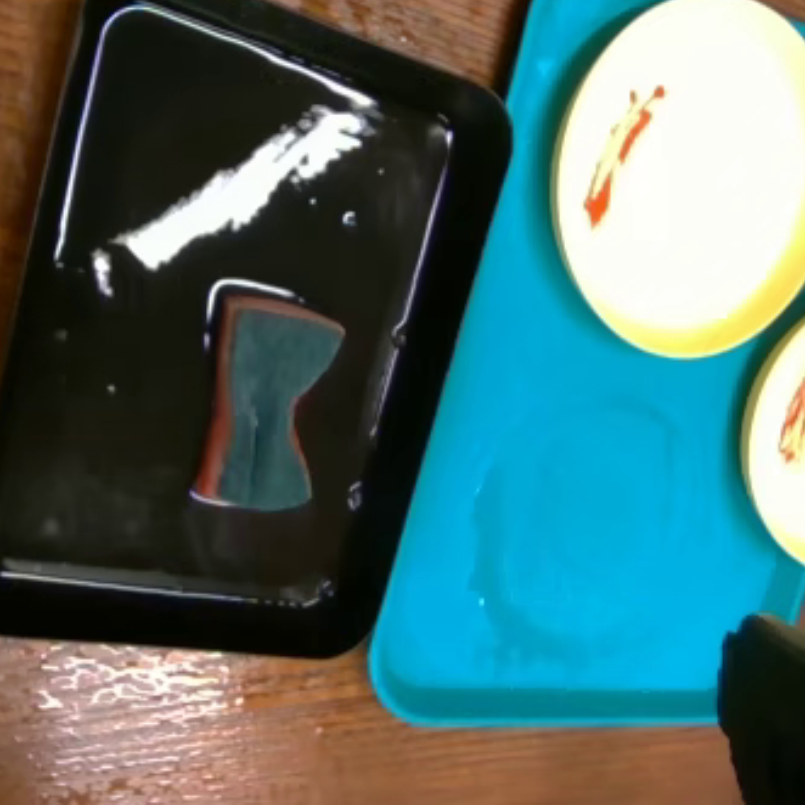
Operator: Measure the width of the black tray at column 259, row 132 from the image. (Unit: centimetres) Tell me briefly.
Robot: Just about 19.2 cm.
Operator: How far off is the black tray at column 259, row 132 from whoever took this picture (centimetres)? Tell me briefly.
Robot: Estimated at 34.7 cm.
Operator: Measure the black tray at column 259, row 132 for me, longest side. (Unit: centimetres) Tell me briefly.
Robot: 28.3 cm, roughly.
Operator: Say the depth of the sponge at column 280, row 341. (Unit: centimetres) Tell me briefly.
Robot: I'd estimate 37.0 cm.
